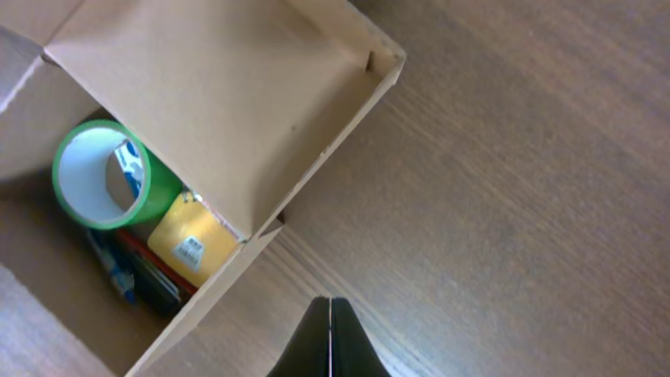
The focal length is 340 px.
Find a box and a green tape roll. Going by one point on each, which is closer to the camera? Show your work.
Box: pixel (243, 83), depth: about 21.7 cm
Green tape roll: pixel (89, 145), depth: about 29.6 cm
Compare the depths: 21.7 < 29.6
Closer: box
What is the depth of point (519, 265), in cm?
29.1
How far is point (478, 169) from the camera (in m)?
0.293
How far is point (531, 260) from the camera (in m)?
0.290
